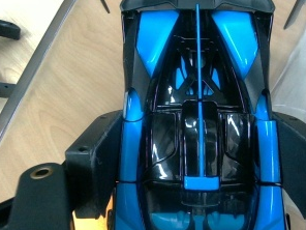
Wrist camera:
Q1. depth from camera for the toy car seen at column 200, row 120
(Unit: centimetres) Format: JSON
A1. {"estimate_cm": 8}

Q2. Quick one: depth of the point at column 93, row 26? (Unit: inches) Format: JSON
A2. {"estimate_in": 13}

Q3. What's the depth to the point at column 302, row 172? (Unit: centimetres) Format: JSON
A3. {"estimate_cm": 7}

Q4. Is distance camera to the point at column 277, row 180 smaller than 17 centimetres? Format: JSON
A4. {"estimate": true}

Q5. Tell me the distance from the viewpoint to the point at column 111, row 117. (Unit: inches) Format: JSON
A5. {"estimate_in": 4}

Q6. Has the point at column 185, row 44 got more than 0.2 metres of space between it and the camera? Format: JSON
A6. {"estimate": false}

